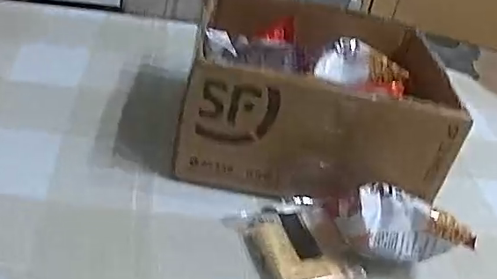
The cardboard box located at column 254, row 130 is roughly 9.5 inches across.
